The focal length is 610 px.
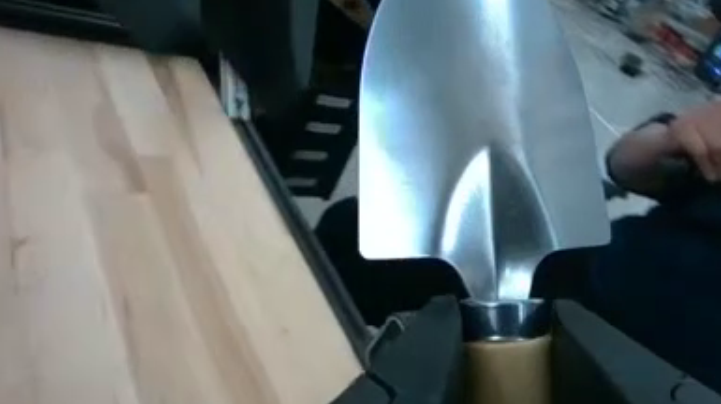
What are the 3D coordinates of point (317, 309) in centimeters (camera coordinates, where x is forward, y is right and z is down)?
(45.1, -3.0, 7.9)

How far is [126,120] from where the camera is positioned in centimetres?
54.9

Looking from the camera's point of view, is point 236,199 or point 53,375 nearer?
point 53,375

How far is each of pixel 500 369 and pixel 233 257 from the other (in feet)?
1.27

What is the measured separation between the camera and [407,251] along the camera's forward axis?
0.366 feet

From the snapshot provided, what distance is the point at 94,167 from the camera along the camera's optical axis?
19.20 inches

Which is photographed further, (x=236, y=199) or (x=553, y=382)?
(x=236, y=199)

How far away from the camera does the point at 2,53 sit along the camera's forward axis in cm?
55.7

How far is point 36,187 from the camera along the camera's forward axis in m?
0.45

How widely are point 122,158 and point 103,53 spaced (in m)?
0.17

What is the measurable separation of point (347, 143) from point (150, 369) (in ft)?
1.76

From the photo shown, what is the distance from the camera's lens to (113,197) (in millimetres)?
469

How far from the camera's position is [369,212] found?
0.12 meters

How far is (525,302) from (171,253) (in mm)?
380

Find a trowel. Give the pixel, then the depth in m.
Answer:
[484,174], 0.109 m

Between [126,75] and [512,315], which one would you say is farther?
[126,75]

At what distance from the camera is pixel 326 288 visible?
47.5 centimetres

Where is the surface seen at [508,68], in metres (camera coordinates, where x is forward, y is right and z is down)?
(0.112, 0.028, -0.025)
